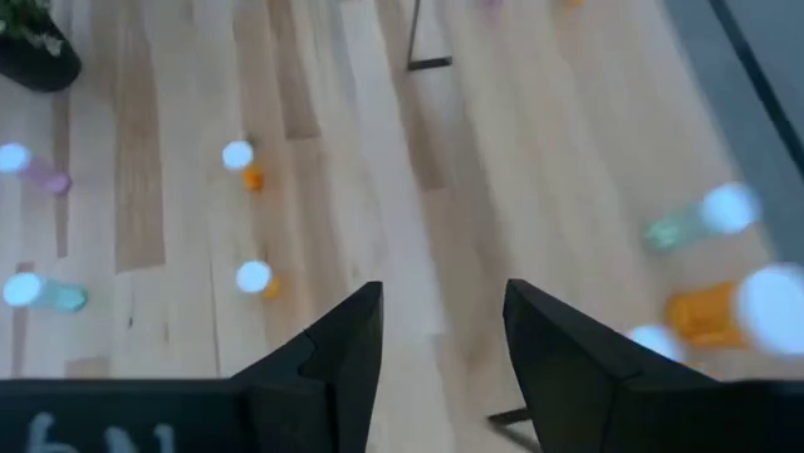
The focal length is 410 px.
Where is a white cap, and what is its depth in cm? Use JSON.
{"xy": [771, 288], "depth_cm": 21.8}
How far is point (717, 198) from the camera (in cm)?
23.8
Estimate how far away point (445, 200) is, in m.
0.446
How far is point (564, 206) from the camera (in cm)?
29.4
